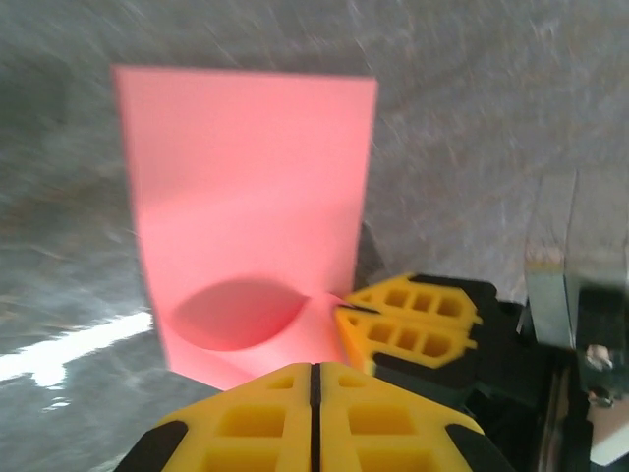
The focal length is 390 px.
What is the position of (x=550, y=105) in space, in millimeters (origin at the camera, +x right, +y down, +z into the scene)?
(167, -91, 265)

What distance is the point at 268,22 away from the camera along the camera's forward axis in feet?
0.433

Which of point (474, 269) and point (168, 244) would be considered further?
point (474, 269)

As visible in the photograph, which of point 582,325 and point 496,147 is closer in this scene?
point 582,325

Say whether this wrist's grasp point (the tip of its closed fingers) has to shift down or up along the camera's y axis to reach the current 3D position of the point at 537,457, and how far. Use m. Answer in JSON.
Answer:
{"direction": "down", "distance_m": 0.036}

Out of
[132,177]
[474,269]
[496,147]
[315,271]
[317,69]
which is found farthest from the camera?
[474,269]

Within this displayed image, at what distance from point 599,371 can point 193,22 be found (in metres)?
0.152

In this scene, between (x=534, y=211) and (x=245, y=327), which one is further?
(x=245, y=327)

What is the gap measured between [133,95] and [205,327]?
0.283 ft

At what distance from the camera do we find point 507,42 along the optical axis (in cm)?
21.6

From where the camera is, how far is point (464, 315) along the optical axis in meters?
0.157

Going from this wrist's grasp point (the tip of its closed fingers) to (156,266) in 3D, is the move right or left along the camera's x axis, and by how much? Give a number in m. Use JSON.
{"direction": "left", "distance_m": 0.054}

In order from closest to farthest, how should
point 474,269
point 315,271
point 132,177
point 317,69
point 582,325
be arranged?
point 582,325, point 132,177, point 317,69, point 315,271, point 474,269

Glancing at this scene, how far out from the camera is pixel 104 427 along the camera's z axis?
13.7 centimetres

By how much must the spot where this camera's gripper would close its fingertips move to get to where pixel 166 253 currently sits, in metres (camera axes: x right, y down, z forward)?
(-0.051, -0.029, 0.040)

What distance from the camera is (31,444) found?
0.408 ft

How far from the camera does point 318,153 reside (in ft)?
0.524

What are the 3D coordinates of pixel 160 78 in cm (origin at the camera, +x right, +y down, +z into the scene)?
(-4.5, -4.8, 11.7)

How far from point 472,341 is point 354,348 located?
4.8 centimetres

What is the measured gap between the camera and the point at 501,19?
207 millimetres

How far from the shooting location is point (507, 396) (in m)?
0.131

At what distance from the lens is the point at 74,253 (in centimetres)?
11.6

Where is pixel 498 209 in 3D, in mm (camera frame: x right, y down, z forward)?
(129, -18, 262)

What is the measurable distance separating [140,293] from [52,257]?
1.14 inches

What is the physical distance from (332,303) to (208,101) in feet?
0.351

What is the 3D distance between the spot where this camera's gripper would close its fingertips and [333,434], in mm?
34

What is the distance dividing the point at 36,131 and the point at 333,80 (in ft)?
0.339
